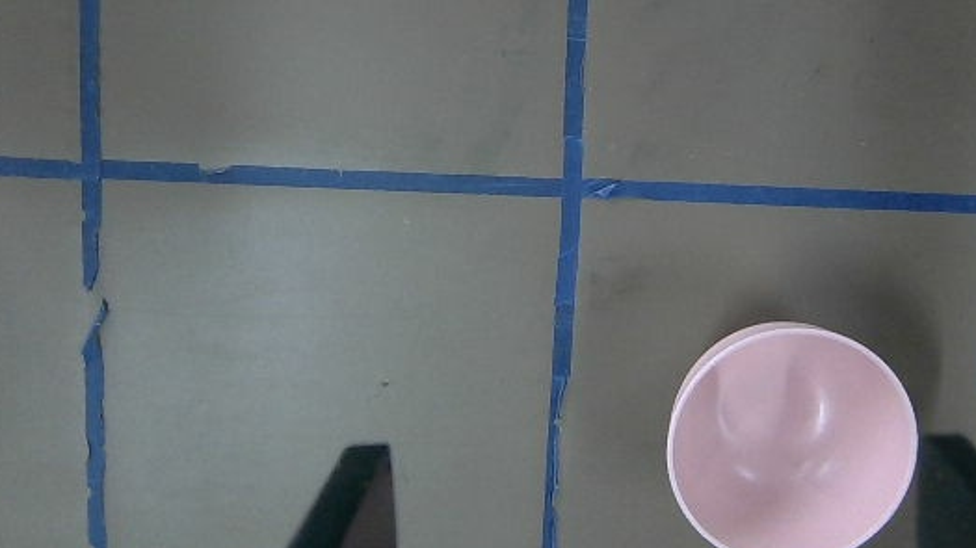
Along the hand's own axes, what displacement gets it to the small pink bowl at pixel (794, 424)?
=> Right: 9.7cm, down: 11.9cm, forward: 28.9cm.
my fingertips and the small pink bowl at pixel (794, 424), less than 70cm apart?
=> Yes.
